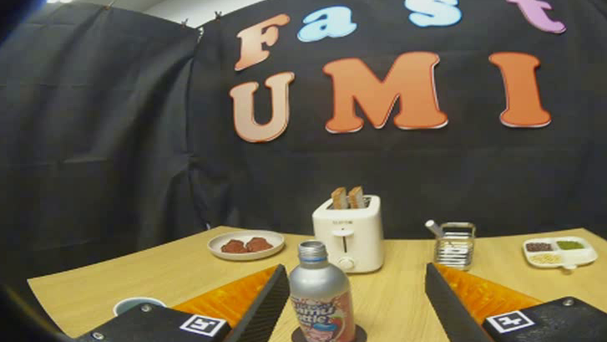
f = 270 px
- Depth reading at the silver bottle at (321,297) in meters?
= 0.248
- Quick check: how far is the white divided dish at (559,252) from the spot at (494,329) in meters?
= 0.556
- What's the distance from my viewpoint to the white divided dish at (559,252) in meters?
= 0.336
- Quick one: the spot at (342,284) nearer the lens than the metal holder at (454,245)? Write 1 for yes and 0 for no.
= 1
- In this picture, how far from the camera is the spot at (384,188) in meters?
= 0.788
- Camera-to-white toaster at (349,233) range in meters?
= 0.487
